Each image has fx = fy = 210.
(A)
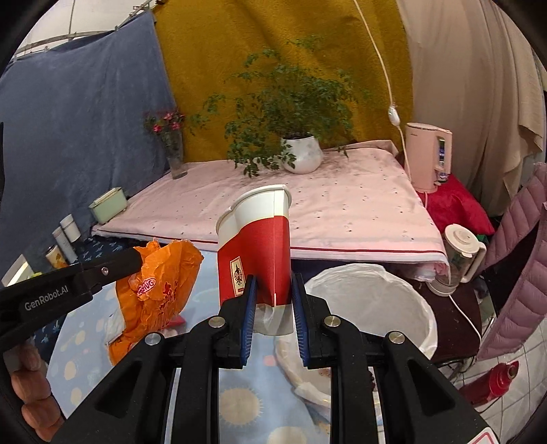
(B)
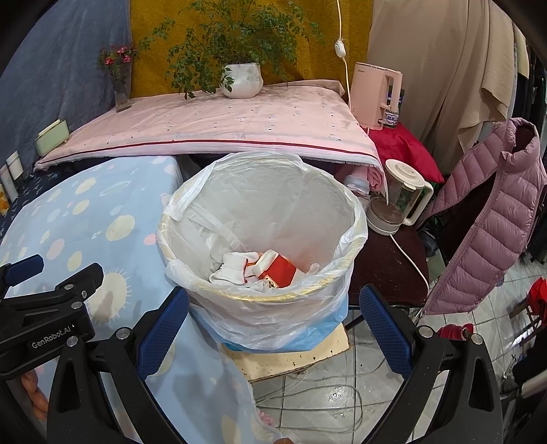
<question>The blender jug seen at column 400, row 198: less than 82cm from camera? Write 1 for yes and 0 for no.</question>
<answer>1</answer>
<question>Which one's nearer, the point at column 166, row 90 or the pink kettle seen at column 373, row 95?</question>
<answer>The pink kettle seen at column 373, row 95</answer>
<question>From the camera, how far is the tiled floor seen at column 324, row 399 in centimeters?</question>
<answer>62cm</answer>
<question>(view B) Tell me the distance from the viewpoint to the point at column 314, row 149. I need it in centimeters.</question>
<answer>35cm</answer>
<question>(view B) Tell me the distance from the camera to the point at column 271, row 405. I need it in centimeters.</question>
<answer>61cm</answer>
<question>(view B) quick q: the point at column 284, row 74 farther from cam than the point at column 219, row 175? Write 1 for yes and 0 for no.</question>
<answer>1</answer>
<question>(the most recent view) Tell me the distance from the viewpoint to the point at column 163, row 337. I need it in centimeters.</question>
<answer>8cm</answer>
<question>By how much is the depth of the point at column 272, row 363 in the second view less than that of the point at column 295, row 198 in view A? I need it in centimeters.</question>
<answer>27cm</answer>
